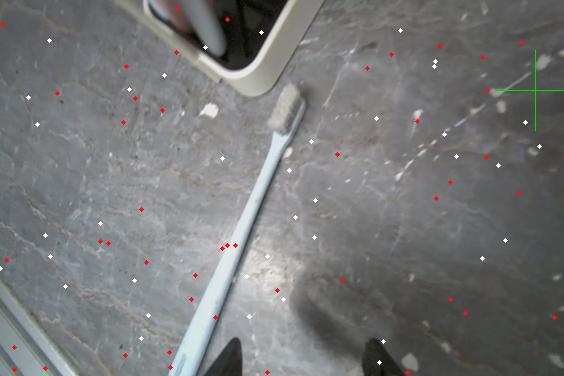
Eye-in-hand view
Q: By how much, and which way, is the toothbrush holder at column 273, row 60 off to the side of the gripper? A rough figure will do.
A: left: 17mm
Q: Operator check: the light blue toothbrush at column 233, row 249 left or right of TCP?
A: left
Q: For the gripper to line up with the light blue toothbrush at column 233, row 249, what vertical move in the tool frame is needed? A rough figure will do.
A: up: 10mm
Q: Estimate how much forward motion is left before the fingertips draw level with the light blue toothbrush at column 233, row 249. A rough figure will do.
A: around 48mm
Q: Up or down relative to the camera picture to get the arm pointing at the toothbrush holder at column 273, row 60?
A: up
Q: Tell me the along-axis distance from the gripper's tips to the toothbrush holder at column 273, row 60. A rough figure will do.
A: around 72mm
